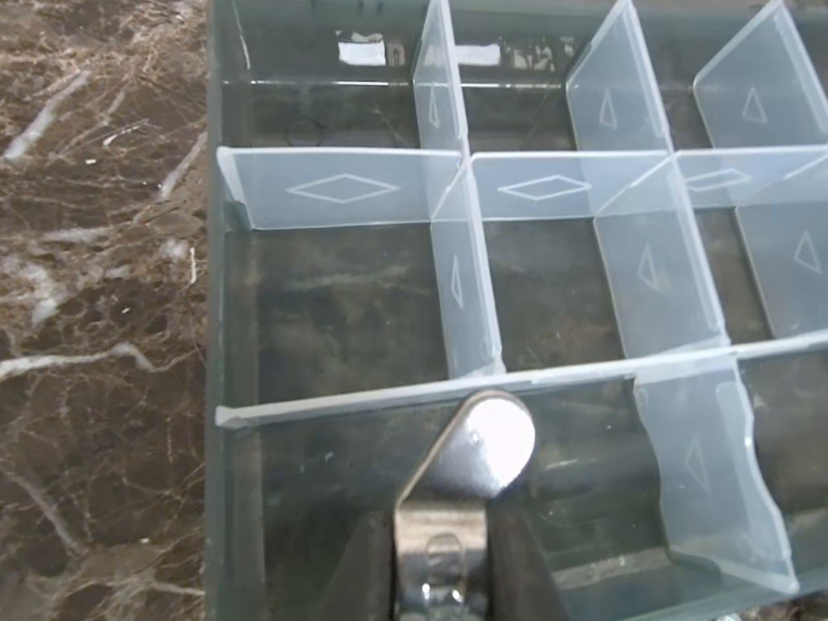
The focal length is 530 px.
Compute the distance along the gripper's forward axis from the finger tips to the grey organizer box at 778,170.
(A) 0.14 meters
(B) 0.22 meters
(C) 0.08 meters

A

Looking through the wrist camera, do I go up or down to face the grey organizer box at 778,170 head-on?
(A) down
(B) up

B

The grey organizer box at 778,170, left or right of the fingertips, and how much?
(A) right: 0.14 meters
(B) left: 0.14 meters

A

